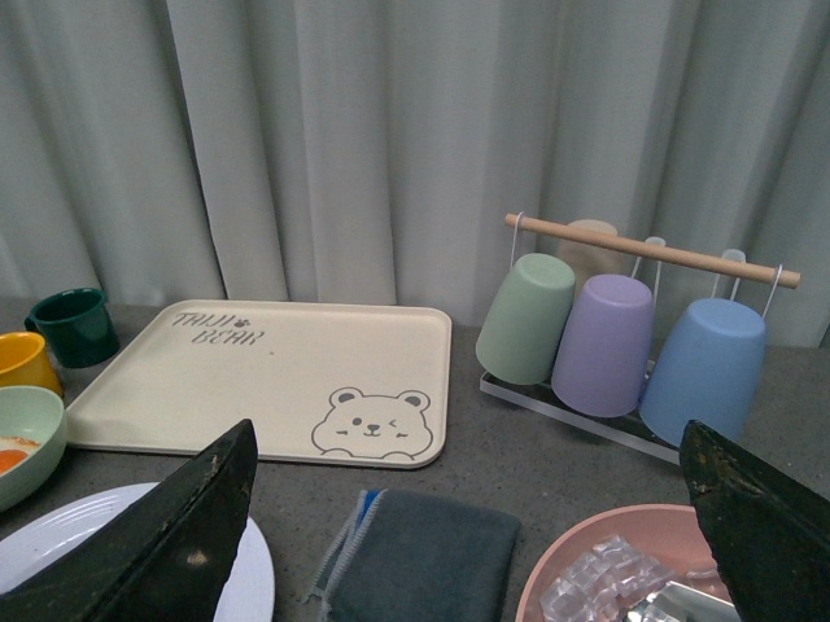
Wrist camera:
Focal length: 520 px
Question: If the cup rack at pixel (627, 430) were pushed to the right in the image, would it end up nearer the photo's centre?
Answer: no

Question: Is the strip of image to the left of the cup rack at pixel (627, 430) narrower than the strip to its right?
Answer: no

